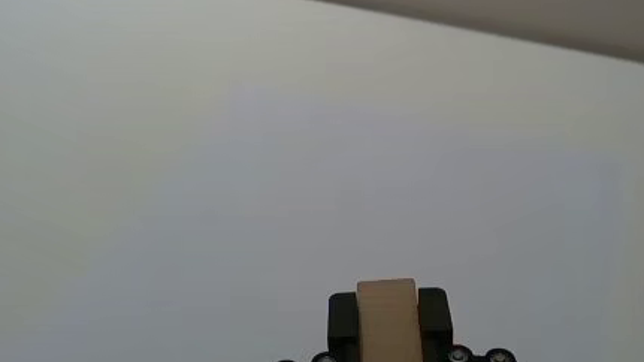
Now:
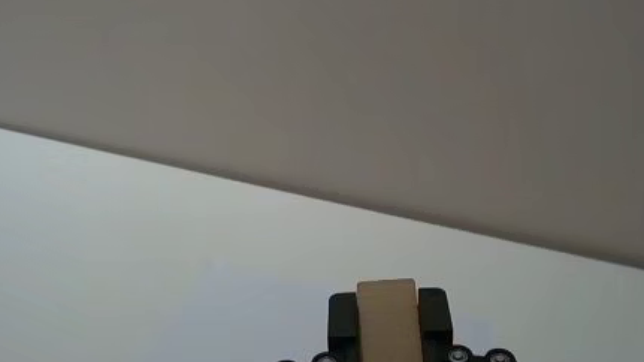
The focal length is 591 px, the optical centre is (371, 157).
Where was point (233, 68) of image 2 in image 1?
out of view
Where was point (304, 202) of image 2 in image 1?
[357, 16]
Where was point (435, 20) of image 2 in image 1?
out of view
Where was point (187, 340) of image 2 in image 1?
[210, 169]
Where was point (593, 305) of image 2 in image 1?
out of view
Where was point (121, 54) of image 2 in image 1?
out of view
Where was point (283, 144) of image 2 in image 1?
out of view
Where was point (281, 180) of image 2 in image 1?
out of view
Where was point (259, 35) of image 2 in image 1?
out of view
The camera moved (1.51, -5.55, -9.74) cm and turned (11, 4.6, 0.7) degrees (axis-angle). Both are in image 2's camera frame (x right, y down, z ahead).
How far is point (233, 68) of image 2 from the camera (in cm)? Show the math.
Same point in image 1: out of view, so can't triangulate
Depth by eye ≈ 46.6 cm
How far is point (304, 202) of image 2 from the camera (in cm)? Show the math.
Same point in image 1: (357, 16)
Lens distortion: small
Without the rotation = (357, 16) rotated by (-11, -4.6, -0.7) degrees = (309, 132)
Parallax in y = 132 - 202 = -70 px
Pixels from centre = 132 - 157 = -25 px
Depth = (focal length × move down - pixels from centre × move ahead) / parallax = (591 × (-5.55) - (-25) × (-9.74)) / (-70) = (-3280.05 - 243.5) / (-70) = -3523.55 / (-70) = 50.3 cm
